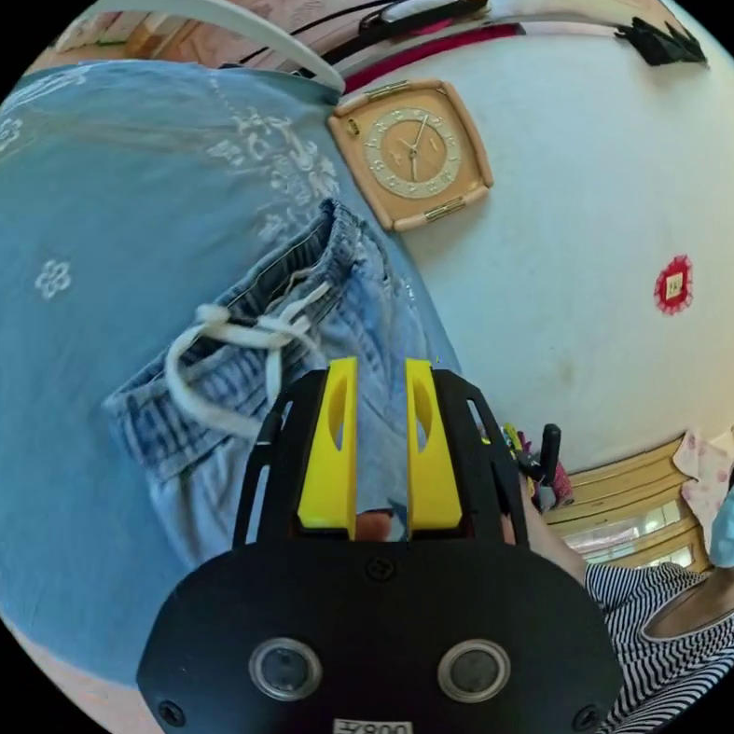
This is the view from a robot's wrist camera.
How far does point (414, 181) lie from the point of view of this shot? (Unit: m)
Approximately 0.558 m.
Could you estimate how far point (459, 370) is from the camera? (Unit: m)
Its depth is about 0.999 m.
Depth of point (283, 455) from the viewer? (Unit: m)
Roughly 0.078 m.
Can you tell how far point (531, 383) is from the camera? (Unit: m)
Roughly 1.027 m from the viewpoint.
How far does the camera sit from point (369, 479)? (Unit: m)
Depth: 0.283 m.
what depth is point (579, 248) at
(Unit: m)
It's about 0.624 m away.
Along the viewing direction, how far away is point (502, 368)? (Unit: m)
The camera is 1.017 m from point (502, 368).
